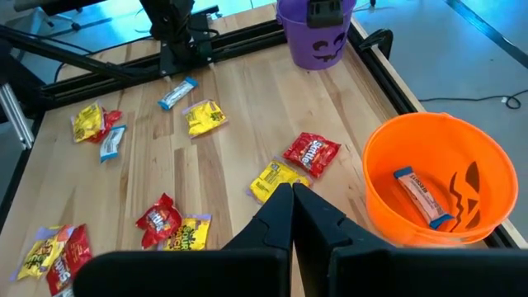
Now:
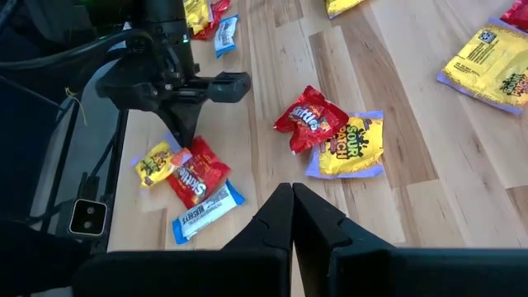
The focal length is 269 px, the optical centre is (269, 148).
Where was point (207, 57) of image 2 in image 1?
[95, 159]
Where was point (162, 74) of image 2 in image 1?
moved
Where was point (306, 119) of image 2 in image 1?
[155, 221]
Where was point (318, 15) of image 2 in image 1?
[183, 134]
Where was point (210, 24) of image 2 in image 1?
[102, 131]
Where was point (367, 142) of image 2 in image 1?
[194, 239]
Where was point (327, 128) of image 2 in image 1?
[168, 229]
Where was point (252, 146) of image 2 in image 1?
[117, 240]
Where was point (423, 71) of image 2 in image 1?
[240, 185]
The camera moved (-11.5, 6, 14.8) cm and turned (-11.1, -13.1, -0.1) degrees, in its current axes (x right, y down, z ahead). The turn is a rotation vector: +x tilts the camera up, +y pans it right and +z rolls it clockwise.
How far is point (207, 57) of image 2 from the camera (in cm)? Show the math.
Same point in image 1: (95, 159)
Lens distortion: small
With the camera's turn undone = (95, 159) rotated by (11.1, 13.1, 0.1) degrees = (171, 108)
Parallax in y = 108 - 57 = 51 px
Pixels from centre = 108 - 148 = -40 px
Depth = (focal length × move down - pixels from centre × move ahead) / parallax = (269 × 6 - (-40) × 14.8) / 51 = (1614 - (-592)) / 51 = 2206 / 51 = 43.3 cm
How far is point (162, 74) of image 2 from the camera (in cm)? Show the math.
Same point in image 1: it moved, so can't triangulate
Depth ≈ 25.7 cm
